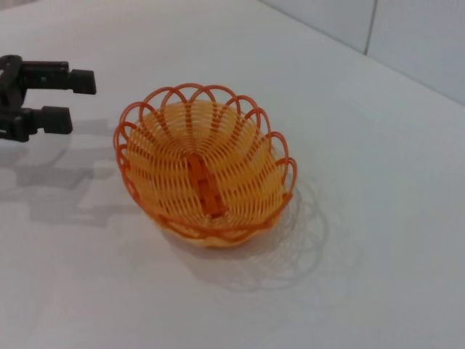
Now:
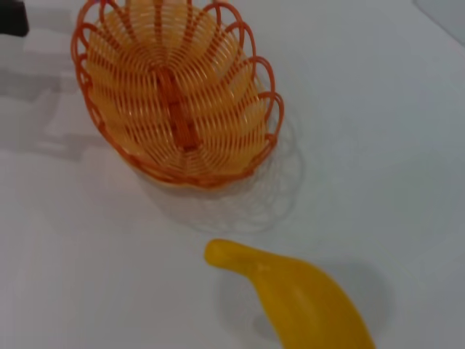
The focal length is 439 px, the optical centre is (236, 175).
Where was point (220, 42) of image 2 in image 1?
[241, 127]
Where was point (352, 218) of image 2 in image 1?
[380, 269]
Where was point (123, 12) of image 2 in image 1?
[159, 113]
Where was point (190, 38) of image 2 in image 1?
[216, 128]
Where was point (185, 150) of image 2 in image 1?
[212, 217]
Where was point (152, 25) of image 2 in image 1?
[183, 122]
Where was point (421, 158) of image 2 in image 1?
[447, 211]
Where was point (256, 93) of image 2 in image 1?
[274, 162]
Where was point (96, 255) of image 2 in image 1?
[129, 315]
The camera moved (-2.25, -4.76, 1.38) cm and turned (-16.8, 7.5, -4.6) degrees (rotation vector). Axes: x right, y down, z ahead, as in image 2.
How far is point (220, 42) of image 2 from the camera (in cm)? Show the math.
In image 1: (241, 127)
Lens distortion: small
Without the rotation = (241, 127) rotated by (16.8, -7.5, 4.6) degrees = (191, -14)
Shift in y = -14 - 42 = -56 px
Pixels from centre = -14 - 175 = -189 px
Depth = (focal length * move down - pixels from centre * move ahead) / shift = (439 * (-4.76) - (-189) * 1.38) / (-56) = (-2089.64 - (-260.82)) / (-56) = -1828.82 / (-56) = 32.7 cm
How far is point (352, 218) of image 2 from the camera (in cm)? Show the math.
In image 1: (380, 269)
Lens distortion: small
Without the rotation = (380, 269) rotated by (16.8, -7.5, 4.6) degrees = (314, 146)
Shift in y = 146 - 218 = -72 px
Pixels from centre = 146 - 175 = -29 px
Depth = (focal length * move down - pixels from centre * move ahead) / shift = (439 * (-4.76) - (-29) * 1.38) / (-72) = (-2089.64 - (-40.02)) / (-72) = -2049.62 / (-72) = 28.5 cm
